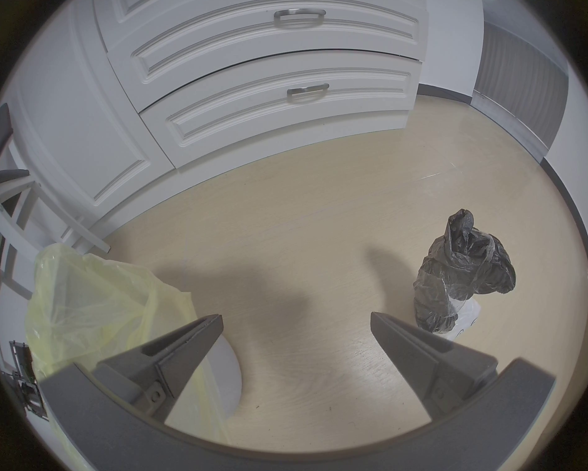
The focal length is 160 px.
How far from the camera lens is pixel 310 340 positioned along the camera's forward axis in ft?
0.696

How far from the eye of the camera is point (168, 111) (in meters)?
0.250

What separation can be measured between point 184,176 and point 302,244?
0.411 m

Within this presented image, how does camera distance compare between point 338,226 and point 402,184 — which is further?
point 402,184

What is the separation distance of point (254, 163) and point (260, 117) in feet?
0.453

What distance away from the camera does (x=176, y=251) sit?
333 millimetres

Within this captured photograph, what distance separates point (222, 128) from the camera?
33.8cm

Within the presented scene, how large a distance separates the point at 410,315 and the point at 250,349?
255 millimetres

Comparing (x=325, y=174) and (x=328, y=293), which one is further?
(x=325, y=174)

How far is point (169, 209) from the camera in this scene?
1.368ft

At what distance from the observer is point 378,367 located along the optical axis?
173 millimetres

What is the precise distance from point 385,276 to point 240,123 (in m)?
0.458

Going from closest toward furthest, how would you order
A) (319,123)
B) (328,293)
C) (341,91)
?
(328,293) → (341,91) → (319,123)

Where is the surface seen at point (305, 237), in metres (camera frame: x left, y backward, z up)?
(-0.022, -0.301, -0.005)

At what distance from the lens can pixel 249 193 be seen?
1.264 ft

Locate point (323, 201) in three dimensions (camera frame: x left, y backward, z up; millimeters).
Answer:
(-63, -338, 72)

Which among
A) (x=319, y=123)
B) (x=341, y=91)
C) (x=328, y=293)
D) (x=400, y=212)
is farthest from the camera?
(x=319, y=123)

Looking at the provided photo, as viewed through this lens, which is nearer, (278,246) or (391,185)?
(278,246)

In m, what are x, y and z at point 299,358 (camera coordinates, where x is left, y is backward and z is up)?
(-0.008, -0.200, -0.179)

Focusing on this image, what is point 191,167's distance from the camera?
395 mm

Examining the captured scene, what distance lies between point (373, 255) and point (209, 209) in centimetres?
38.8

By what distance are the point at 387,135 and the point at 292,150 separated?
0.335m

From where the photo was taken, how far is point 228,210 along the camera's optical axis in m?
0.368
